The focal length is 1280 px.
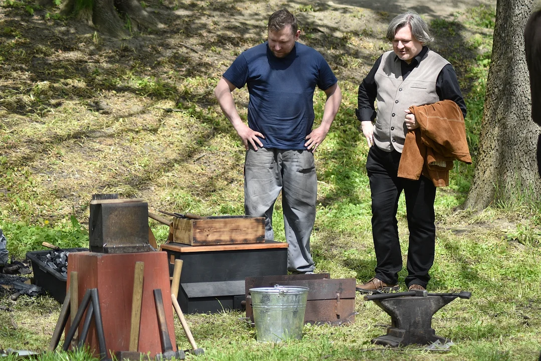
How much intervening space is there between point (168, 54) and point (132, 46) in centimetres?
72

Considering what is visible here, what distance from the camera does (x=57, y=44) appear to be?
23.6 metres

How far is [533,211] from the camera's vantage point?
50.5ft

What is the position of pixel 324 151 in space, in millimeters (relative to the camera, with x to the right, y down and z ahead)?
(906, -491, 21391)

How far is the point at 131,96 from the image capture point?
22.0 metres

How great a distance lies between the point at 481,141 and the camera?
16.6 m

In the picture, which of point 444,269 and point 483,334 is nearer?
point 483,334

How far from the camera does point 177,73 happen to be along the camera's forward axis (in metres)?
23.8

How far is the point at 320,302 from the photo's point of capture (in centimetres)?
928

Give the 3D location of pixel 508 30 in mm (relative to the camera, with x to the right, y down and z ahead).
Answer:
(2992, -1887, 16062)

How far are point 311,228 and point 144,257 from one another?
14.4ft

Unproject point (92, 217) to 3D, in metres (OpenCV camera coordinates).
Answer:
(-1.09, 0.23, 7.84)

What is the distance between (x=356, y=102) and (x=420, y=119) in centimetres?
1389

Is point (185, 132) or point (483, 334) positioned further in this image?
point (185, 132)

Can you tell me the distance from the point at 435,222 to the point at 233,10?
1347 centimetres

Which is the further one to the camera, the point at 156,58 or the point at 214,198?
the point at 156,58

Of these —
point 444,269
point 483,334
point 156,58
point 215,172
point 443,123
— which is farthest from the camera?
point 156,58

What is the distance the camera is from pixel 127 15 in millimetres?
26125

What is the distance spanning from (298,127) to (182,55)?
1393 centimetres

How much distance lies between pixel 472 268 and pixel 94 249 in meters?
6.10

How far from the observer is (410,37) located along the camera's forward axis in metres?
10.2

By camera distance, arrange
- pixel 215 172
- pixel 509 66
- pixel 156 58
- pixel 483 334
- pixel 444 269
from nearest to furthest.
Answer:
pixel 483 334
pixel 444 269
pixel 509 66
pixel 215 172
pixel 156 58

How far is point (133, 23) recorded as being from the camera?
85.7 ft
